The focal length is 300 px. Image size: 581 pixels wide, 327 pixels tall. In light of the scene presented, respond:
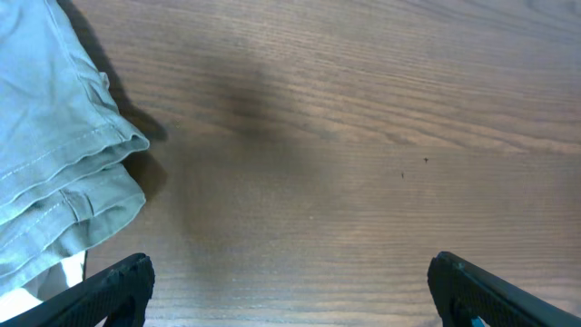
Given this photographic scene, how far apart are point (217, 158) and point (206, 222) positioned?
6.0cm

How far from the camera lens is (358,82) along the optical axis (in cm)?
34.4

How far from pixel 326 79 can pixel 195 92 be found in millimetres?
143

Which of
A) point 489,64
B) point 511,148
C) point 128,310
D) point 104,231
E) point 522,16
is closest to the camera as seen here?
point 128,310

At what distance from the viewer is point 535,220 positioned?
1.156ft

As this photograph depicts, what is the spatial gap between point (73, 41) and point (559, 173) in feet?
1.834

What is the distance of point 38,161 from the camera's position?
195 mm

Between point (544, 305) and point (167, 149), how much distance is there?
0.893ft

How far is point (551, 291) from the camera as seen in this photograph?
0.330 meters

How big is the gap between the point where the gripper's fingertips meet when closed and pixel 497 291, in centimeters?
5.6

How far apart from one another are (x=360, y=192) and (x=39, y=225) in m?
0.261

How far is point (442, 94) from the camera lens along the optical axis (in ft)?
1.218

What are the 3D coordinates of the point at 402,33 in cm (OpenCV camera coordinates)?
(14.4, -17.2, 38.4)

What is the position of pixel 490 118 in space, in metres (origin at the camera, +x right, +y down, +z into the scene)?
(0.257, -0.059, 0.380)

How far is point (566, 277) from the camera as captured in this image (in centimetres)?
33.9

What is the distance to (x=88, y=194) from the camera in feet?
0.638

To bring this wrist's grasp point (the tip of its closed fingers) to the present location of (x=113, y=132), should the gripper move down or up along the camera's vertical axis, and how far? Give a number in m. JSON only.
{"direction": "up", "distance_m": 0.056}

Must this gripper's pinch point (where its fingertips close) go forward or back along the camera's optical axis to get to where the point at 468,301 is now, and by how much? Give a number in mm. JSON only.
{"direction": "back", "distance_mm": 19}

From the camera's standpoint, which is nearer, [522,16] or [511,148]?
[511,148]

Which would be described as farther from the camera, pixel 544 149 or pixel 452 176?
pixel 544 149

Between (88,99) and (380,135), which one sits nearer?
(88,99)

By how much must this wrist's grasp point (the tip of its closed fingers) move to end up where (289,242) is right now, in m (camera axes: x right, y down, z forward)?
(-0.002, 0.040, 0.179)

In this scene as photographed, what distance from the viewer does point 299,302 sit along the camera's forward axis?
26.2 centimetres

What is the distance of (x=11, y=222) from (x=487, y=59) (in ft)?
1.760

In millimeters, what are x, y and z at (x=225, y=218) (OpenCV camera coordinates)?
(-61, 49, 267)

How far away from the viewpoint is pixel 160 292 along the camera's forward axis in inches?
9.37

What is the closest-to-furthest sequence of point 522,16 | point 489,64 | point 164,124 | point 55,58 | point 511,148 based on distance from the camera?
point 55,58
point 164,124
point 511,148
point 489,64
point 522,16
